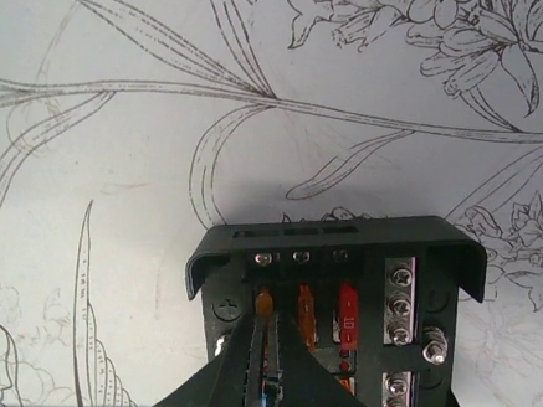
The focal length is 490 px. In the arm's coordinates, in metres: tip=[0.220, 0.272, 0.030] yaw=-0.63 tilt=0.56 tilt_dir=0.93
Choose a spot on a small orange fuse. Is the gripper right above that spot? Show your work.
Small orange fuse: at (307, 322)
Spot straight below the gripper: (255, 286)
Offset right in the picture ≈ 0.017 m
Offset up in the picture ≈ 0.000 m
Picture right, in the arm's axes = (cos(yaw), sin(yaw)) = (cos(-0.63), sin(-0.63)) = (0.808, -0.589)
Picture up, in the arm's axes = (-sin(yaw), cos(yaw)) = (0.589, 0.808)
Move = offset right × picture right + offset up × picture up = 0.017 × (0.808, -0.589) + 0.000 × (0.589, 0.808) = (0.014, -0.010) m
Target = tip + move = (0.220, 0.272) + (0.014, -0.010) = (0.234, 0.262) m
Distance to move = √(0.014² + (-0.010)²) = 0.017 m
Lined up (within 0.02 m)? 0.017 < 0.02, so yes
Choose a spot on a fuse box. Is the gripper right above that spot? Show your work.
Fuse box: at (368, 287)
Spot straight below the gripper: (255, 286)
Offset right in the picture ≈ 0.036 m
Offset up in the picture ≈ 0.010 m
Picture right, in the arm's axes = (cos(yaw), sin(yaw)) = (cos(-0.63), sin(-0.63)) = (0.808, -0.589)
Picture up, in the arm's axes = (-sin(yaw), cos(yaw)) = (0.589, 0.808)
Move = offset right × picture right + offset up × picture up = 0.036 × (0.808, -0.589) + 0.010 × (0.589, 0.808) = (0.035, -0.013) m
Target = tip + move = (0.220, 0.272) + (0.035, -0.013) = (0.255, 0.259) m
Distance to move = √(0.035² + (-0.013)²) = 0.037 m
Lined up (within 0.02 m)? 0.037 ≥ 0.02, so no
